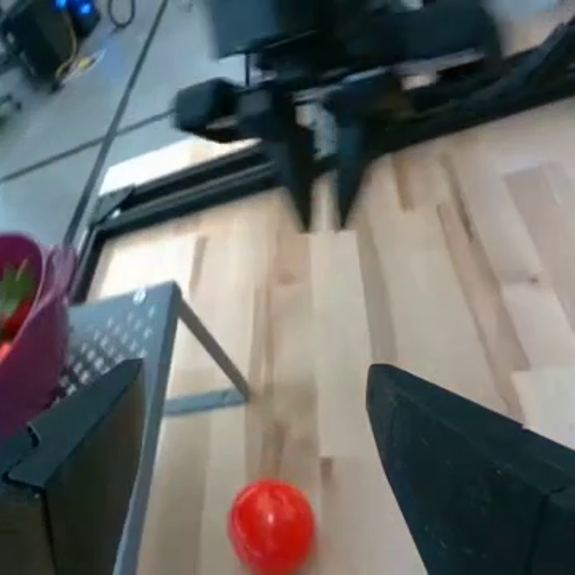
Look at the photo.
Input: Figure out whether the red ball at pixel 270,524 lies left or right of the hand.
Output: right
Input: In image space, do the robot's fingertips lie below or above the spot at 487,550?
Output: above
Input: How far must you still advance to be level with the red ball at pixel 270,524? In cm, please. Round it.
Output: 15cm
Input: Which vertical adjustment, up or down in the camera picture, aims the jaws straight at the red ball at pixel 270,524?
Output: down
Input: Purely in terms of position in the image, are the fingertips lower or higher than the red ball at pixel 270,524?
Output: higher
